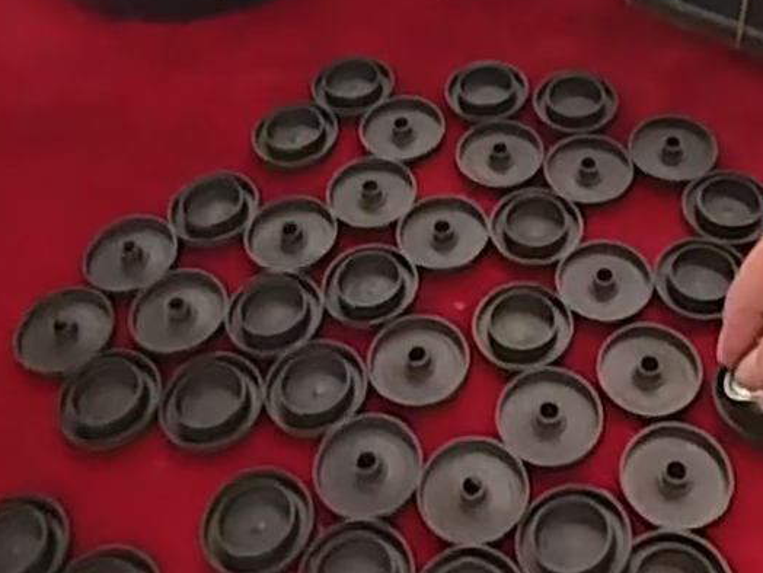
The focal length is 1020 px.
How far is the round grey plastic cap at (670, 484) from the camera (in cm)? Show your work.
Endpoints: (618, 478), (735, 479)
Actual size ≈ 3.5 cm
Size in the image = √((735 − 618)² + (479 − 478)²) = 117 px
Distance from the camera = focal length × actual size ÷ size in the image = 1020 × 3.5 ÷ 117 = 30.5 cm
